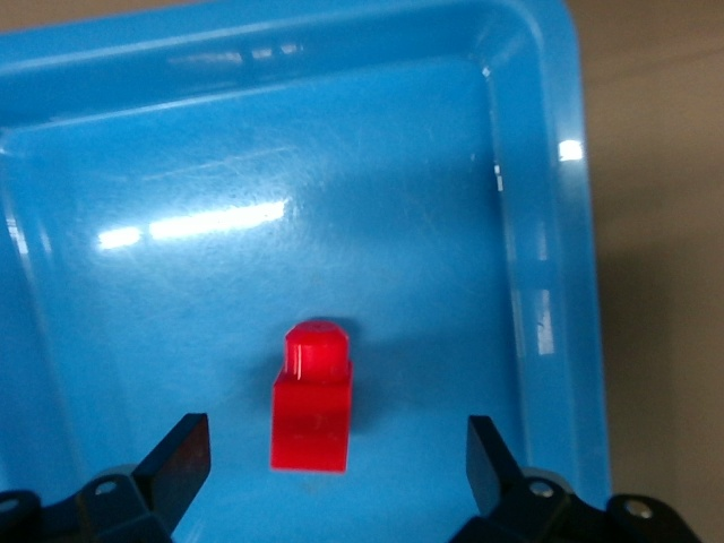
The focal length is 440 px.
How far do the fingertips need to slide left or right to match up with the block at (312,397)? left by 1.1 cm
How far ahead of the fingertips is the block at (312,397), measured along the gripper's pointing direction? 1.1 cm
